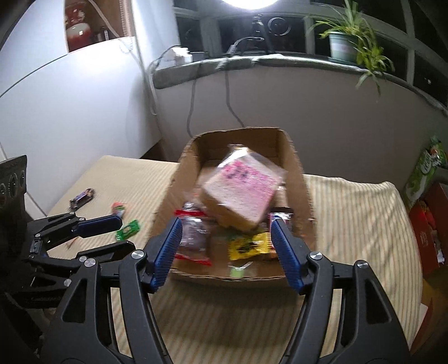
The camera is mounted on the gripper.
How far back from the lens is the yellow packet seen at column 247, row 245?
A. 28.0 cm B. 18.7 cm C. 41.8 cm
B.
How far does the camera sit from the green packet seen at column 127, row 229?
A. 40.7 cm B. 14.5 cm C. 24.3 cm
C.
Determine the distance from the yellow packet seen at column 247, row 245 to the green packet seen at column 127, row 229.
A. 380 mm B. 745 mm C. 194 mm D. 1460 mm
C.
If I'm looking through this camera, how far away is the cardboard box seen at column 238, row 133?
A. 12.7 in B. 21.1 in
A.
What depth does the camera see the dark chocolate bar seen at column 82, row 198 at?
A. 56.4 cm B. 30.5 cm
B.
